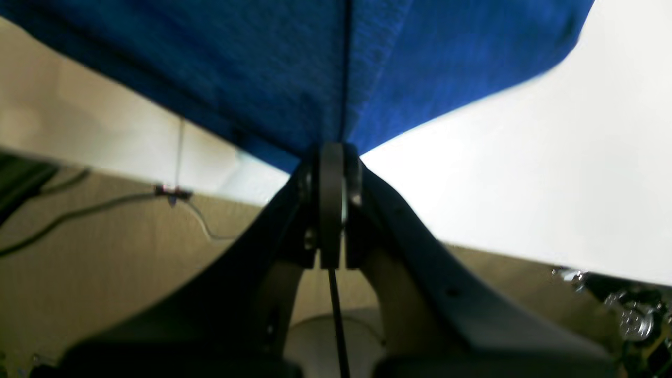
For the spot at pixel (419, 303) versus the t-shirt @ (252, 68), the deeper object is the t-shirt @ (252, 68).
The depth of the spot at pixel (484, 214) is one hundred ninety-four millimetres.
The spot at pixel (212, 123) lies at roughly one hundred thirty-one millimetres from the camera.
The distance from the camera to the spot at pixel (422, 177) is one hundred seventy-three millimetres.
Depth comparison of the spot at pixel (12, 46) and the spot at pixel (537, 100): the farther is the spot at pixel (537, 100).
